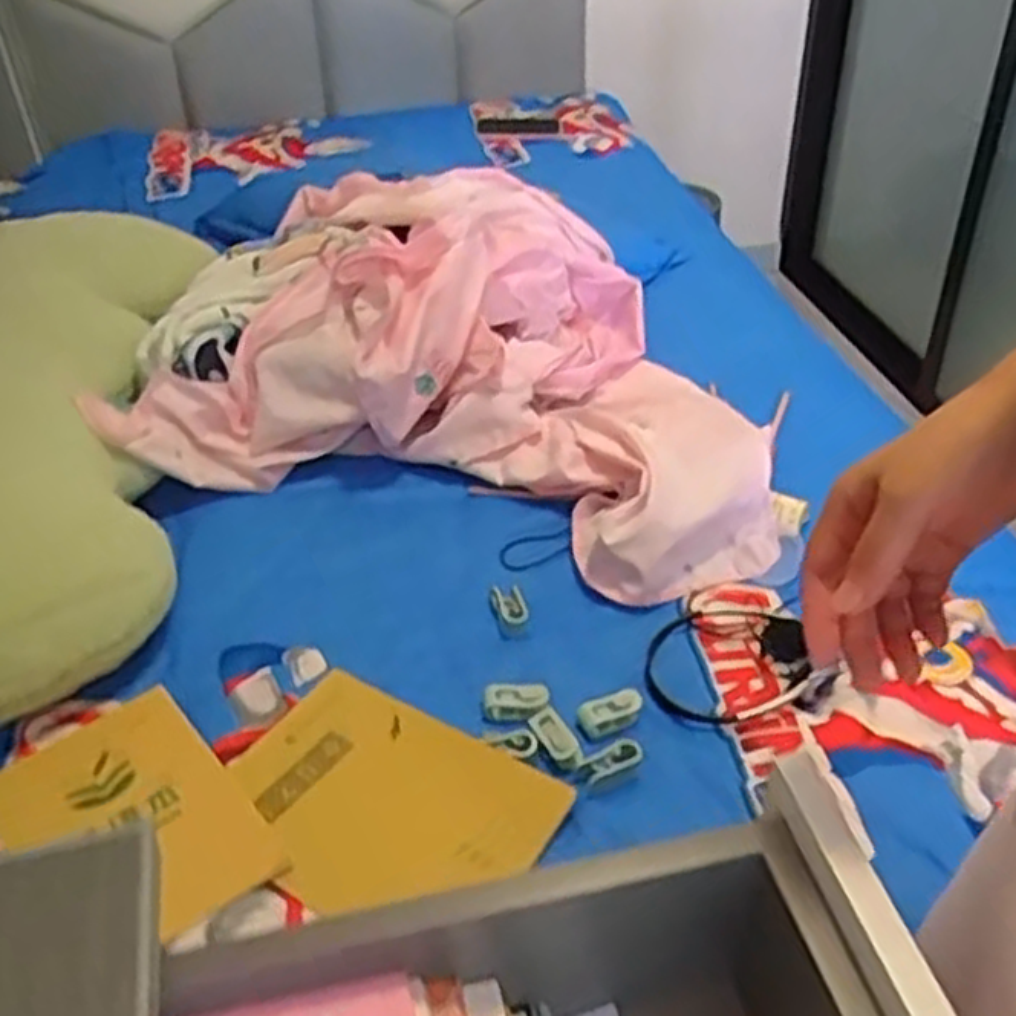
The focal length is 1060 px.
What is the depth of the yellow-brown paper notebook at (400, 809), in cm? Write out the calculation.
Endpoints: (256, 743), (522, 873)
True span ≈ 23.4 cm
Span in the image = √((522 - 256)² + (873 - 743)²) = 296 px
Depth = focal length · true span / span in the image = 1060 · 23.4 / 296 = 83.8 cm
